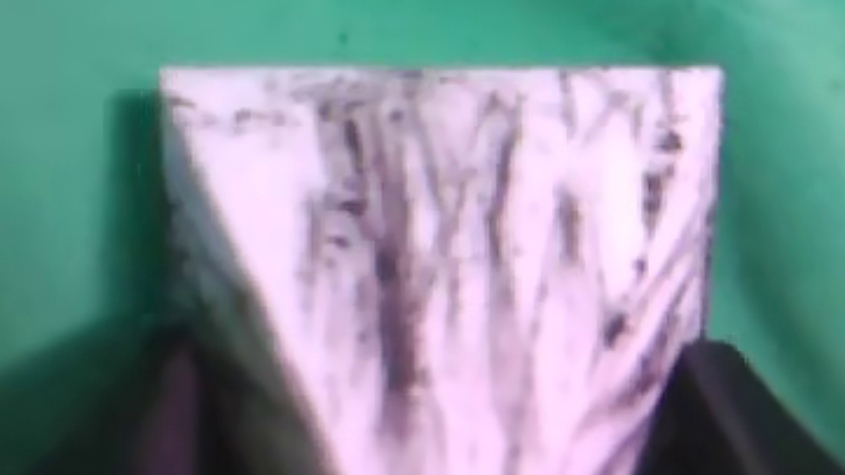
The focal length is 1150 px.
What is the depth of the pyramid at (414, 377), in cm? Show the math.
Actual size ≈ 4.5 cm
Opposite edges: (207, 377), (665, 377)
Size in the image = 665 − 207 = 458 px
Distance = focal length × actual size ÷ size in the image = 1150 × 4.5 ÷ 458 = 11.3 cm
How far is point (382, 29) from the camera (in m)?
0.138
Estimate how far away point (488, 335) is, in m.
0.105
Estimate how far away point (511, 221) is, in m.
0.109
